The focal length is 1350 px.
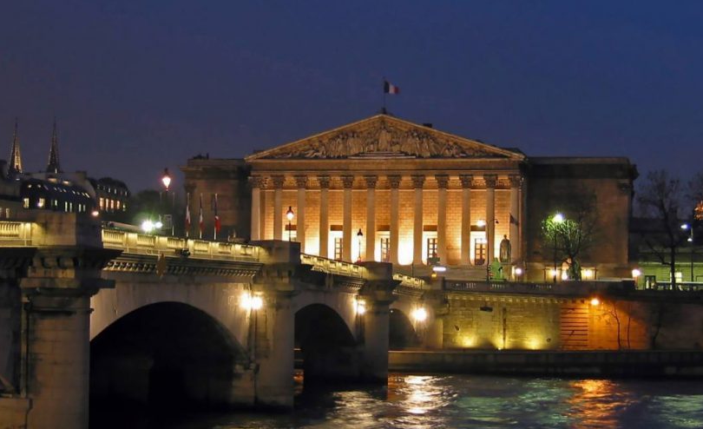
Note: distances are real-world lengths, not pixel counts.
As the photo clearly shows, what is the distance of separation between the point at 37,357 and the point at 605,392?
134 ft

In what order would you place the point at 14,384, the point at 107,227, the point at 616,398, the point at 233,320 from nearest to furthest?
the point at 14,384
the point at 107,227
the point at 233,320
the point at 616,398

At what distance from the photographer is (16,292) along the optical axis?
127ft

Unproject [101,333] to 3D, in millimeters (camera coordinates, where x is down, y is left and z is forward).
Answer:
(4922, 10360, 56317)

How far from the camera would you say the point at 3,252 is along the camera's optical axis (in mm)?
37106

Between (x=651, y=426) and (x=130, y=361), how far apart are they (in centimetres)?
2269

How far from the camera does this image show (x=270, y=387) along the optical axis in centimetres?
5779

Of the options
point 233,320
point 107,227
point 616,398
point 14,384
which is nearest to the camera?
point 14,384

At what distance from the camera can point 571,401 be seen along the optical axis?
67510 mm

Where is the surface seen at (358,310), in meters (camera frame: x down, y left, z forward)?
(5.37, -0.41, 75.59)

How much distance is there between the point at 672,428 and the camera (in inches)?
2251

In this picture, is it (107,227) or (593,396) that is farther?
(593,396)

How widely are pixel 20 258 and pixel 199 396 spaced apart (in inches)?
838

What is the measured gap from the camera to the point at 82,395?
3889 centimetres

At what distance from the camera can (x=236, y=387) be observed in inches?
2277

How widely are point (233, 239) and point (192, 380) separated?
347 inches

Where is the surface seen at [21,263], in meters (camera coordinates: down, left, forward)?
(1.39, 9.35, 38.50)

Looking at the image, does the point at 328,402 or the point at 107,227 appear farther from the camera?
the point at 328,402

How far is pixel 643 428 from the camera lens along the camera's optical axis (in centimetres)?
5725

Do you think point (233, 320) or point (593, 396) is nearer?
point (233, 320)

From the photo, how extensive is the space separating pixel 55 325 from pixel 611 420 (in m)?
29.6

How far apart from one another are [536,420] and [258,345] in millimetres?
12735

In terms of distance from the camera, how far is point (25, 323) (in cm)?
3874
